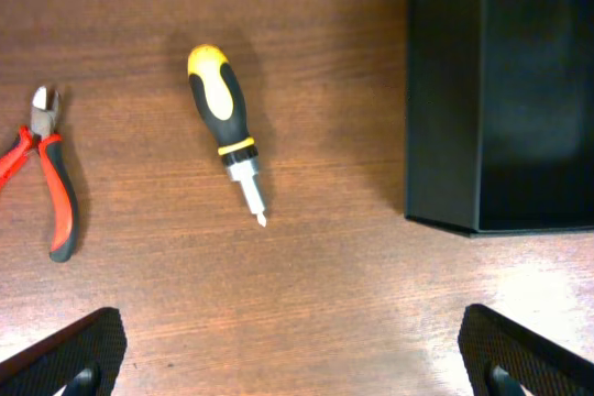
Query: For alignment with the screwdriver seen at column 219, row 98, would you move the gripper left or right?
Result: Confirmed: left.
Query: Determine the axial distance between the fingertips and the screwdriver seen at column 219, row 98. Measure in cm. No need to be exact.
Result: 15 cm ahead.
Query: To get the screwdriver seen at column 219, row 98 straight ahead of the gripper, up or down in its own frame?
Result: Move the gripper up.
